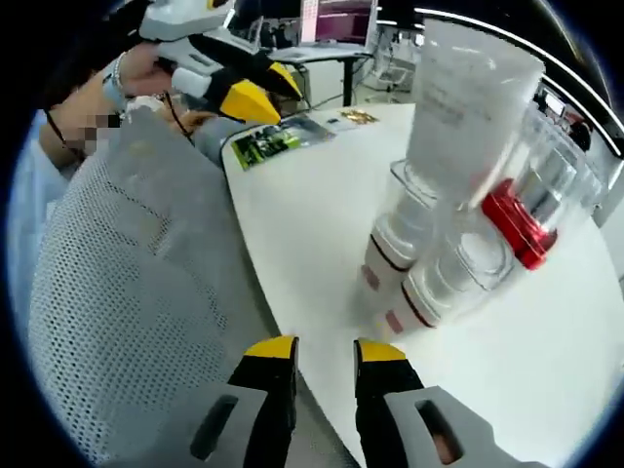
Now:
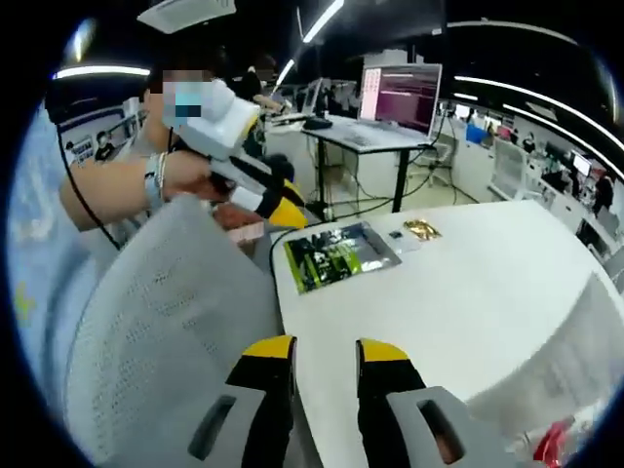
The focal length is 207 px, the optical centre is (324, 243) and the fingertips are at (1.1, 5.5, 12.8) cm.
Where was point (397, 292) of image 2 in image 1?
[332, 157]
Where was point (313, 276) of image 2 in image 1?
[256, 156]
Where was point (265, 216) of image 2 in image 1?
[216, 105]
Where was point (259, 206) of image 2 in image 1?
[208, 90]
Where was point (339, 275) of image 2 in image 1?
[278, 150]
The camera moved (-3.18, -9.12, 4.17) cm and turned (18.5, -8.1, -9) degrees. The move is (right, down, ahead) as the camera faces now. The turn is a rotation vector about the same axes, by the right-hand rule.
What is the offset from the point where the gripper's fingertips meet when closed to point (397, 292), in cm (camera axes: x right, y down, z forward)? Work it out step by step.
Match in image 1: (332, 157)
Lens distortion: too large to triangulate
Depth: about 25.7 cm
Right of the camera: about 9.6 cm
Down from the camera: about 6.6 cm
Offset = (right, down, depth) - fingertips = (9.6, 6.6, 25.7) - (1.1, 5.5, 12.8) = (8.5, 1.1, 12.9) cm
Would the fingertips close on that exact spot? no
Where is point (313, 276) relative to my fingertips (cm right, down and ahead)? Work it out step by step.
Match in image 1: (256, 156)
Lens distortion: too large to triangulate
Depth: about 28.4 cm
Right of the camera = (x - centre x) * depth / focal length = (313 - 324) * 28.4 / 207 = -1.5 cm
Down from the camera = (y - centre y) * depth / focal length = (276 - 243) * 28.4 / 207 = 4.5 cm
Offset = (right, down, depth) - fingertips = (-1.5, 4.5, 28.4) - (1.1, 5.5, 12.8) = (-2.6, -1.0, 15.6) cm
Would the fingertips close on that exact spot? no
